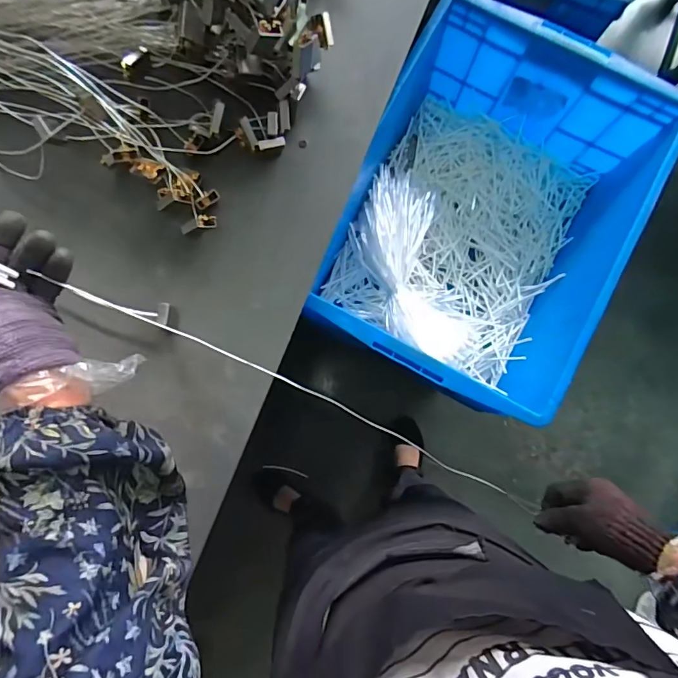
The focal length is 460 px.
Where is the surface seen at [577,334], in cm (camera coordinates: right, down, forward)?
(32.6, -0.6, 62.8)

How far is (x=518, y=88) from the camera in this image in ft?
2.481

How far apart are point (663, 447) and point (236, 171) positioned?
43.17 inches

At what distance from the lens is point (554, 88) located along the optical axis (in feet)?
2.390

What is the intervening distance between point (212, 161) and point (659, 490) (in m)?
1.168

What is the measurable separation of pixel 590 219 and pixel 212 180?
24.98 inches

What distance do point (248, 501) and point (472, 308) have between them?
756 millimetres

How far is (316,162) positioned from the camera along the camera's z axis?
1.794ft

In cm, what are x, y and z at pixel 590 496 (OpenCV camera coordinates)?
(25.9, 16.2, 47.5)

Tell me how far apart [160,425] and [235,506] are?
2.414ft

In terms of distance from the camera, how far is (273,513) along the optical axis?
1149 mm

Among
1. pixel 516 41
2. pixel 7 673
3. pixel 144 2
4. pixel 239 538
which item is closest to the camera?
pixel 7 673

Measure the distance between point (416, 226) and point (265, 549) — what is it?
2.858 feet

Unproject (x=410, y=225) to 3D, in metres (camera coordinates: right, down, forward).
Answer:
(0.120, -0.192, 0.770)

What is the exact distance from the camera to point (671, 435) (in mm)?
1049

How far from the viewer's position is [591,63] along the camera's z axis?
673mm

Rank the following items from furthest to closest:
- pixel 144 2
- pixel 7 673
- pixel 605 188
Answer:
pixel 605 188 → pixel 144 2 → pixel 7 673

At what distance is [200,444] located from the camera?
0.521m

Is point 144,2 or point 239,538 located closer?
point 144,2

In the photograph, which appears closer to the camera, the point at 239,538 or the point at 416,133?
the point at 416,133

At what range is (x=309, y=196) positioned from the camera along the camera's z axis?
537 mm

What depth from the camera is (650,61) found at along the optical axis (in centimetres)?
135.9

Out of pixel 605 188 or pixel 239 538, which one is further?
pixel 239 538
